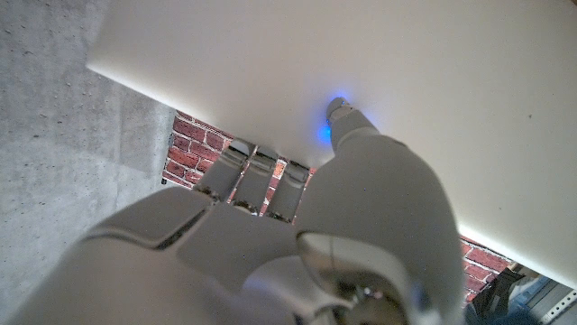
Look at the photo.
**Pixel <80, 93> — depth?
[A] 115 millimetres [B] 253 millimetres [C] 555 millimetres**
C

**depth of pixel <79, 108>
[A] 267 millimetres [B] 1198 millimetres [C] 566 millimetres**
C

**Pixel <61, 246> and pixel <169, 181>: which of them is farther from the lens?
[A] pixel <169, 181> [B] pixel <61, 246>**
A

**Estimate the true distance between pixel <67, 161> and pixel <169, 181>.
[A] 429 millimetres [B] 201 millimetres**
A

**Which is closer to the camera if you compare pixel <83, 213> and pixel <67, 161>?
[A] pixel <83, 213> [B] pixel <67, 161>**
B

